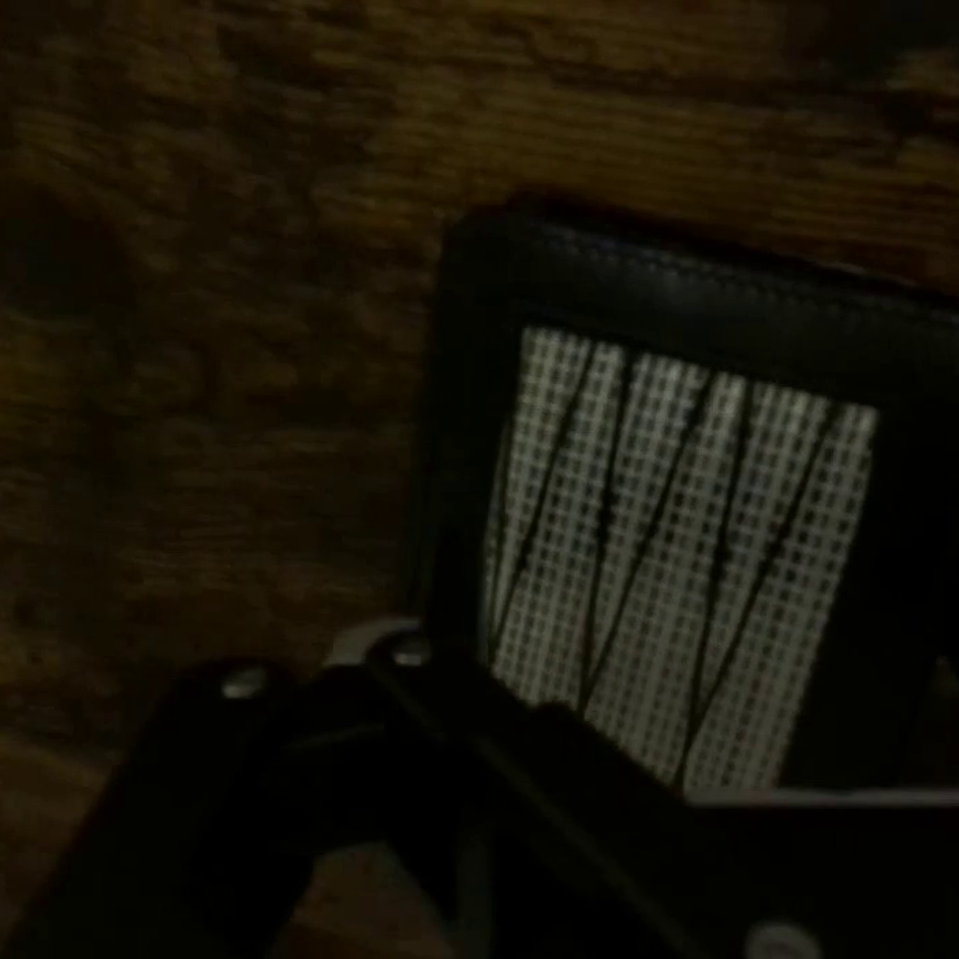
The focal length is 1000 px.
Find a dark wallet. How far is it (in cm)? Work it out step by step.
Position in the image: (715, 428)
Edge pixels: (421, 452), (949, 575)
Size in pixels = √((949 - 421)² + (575 - 452)²) = 542 px
Real size ≈ 8.8 cm
Depth = focal length · real size / size in pixels = 1000 · 8.8 / 542 = 16.2 cm
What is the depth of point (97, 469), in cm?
21.4
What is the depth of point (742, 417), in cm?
15.5
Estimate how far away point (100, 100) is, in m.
0.181
